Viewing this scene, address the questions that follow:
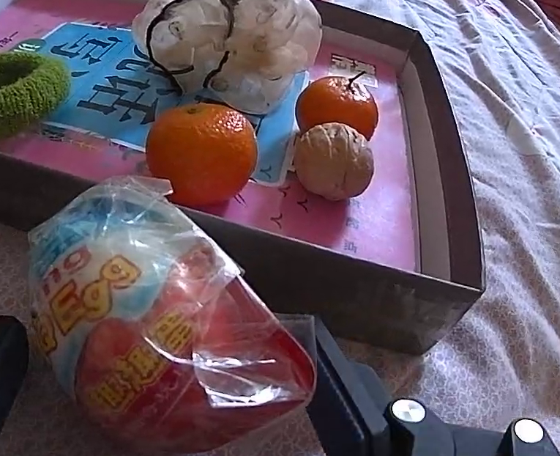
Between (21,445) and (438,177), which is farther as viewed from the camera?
(438,177)

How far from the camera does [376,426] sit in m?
0.079

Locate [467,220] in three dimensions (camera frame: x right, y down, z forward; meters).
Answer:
(0.073, -0.002, 0.162)

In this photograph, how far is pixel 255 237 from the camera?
0.415 ft

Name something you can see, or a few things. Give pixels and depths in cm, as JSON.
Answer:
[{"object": "wrapped egg", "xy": [165, 336], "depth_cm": 8.3}]

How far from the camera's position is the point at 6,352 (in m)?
0.087

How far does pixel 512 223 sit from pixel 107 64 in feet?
0.762

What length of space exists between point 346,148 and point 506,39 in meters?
0.385

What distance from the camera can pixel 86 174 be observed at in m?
0.167

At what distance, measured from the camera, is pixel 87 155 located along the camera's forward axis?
0.571ft

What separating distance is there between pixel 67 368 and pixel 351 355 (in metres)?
0.094

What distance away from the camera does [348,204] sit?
187 mm

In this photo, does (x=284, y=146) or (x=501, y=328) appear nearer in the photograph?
(x=501, y=328)

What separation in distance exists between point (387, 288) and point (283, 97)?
0.410 feet

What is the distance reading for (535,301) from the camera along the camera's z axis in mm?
180

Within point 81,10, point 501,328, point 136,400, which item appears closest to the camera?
point 136,400

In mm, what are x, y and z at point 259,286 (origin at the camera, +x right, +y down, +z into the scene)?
(-6, 18, 141)

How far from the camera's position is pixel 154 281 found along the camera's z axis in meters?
0.087
